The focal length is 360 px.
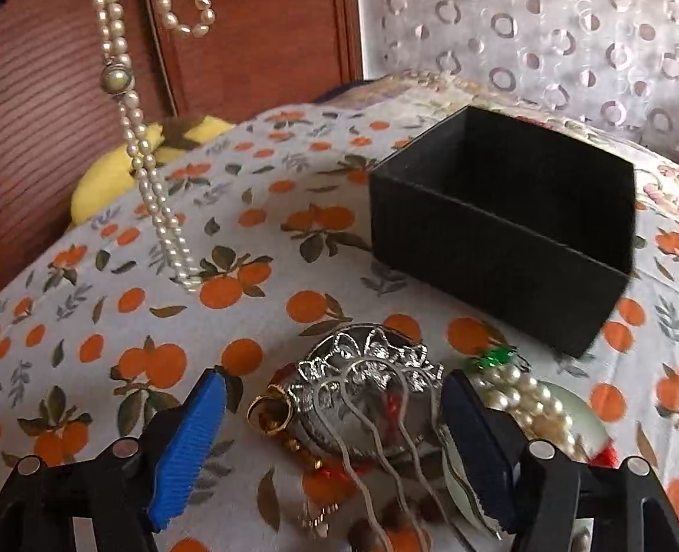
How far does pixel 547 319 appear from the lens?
5.66 inches

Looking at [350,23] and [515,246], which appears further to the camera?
[350,23]

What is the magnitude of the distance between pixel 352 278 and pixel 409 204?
5.6cm

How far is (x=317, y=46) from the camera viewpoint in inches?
41.44

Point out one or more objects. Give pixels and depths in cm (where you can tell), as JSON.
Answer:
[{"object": "silver hair comb", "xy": [373, 429], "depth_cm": 13.1}, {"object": "long white pearl necklace", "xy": [141, 134]}, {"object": "open black box", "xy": [501, 240], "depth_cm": 13.8}]

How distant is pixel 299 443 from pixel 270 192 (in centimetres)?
19.3

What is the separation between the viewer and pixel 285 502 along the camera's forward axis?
0.117m

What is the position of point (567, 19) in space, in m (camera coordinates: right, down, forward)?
(1.150, -1.291, 1.204)

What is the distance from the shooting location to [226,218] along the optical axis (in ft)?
0.821

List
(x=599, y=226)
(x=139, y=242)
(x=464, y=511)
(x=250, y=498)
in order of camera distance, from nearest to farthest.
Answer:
(x=464, y=511) → (x=250, y=498) → (x=599, y=226) → (x=139, y=242)

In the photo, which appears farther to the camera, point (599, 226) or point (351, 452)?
point (599, 226)

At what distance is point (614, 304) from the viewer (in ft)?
0.372

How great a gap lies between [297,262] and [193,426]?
13.7cm

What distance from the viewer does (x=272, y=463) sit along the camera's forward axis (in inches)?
5.08

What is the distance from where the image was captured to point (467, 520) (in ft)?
0.345

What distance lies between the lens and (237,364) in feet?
0.538

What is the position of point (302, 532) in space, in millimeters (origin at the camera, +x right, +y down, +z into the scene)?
(-13, 94, 108)

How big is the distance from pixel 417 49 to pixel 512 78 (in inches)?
23.34
